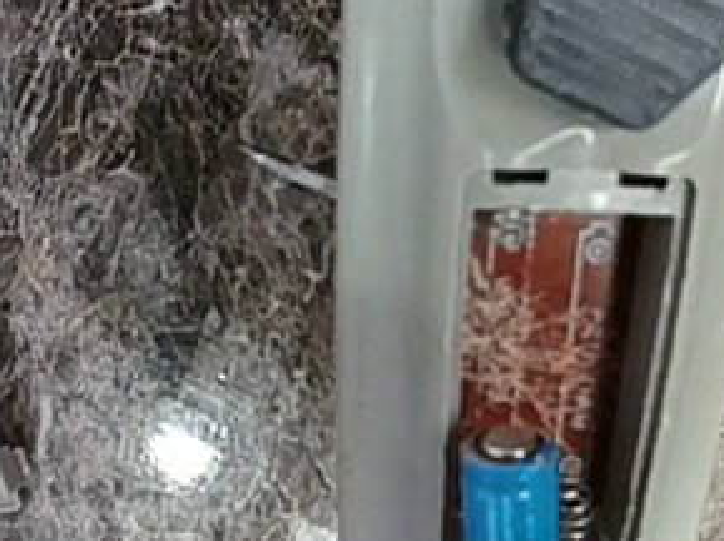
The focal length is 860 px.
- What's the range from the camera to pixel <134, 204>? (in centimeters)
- roughly 19.5 centimeters
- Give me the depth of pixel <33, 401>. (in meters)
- roughly 0.206 meters
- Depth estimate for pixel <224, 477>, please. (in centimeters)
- roughly 20.4 centimeters
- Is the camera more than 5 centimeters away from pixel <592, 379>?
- yes
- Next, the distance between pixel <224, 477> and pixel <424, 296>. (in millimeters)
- roughly 133 millimeters
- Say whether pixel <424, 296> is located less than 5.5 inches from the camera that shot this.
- yes
